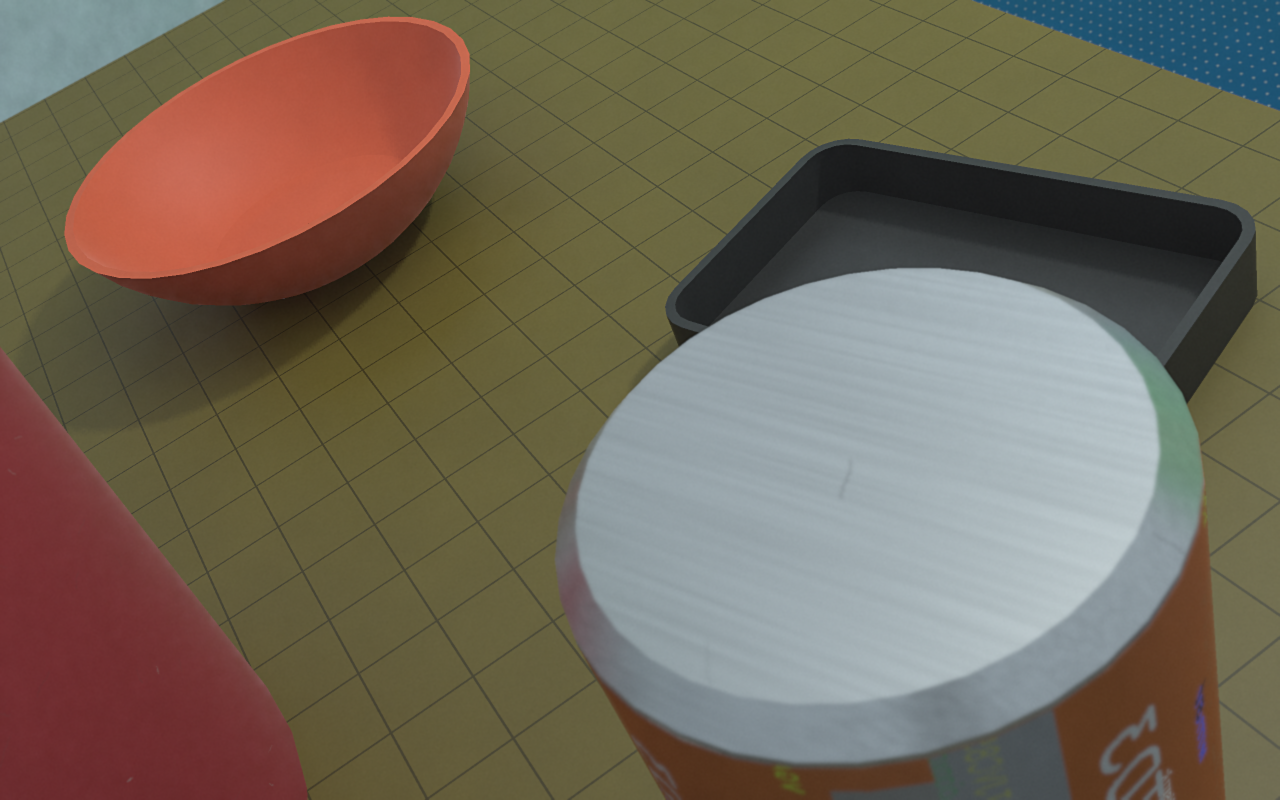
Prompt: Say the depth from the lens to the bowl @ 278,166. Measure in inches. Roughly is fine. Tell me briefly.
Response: 19 inches or so.

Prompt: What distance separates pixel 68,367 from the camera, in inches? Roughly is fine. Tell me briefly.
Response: 18 inches or so.

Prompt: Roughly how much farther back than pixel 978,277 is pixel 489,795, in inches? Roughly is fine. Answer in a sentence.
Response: I'd say 4 inches.

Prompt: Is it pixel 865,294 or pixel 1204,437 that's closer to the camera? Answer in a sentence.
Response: Pixel 865,294 sits closer.

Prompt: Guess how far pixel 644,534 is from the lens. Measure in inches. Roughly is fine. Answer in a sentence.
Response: It's 6 inches away.

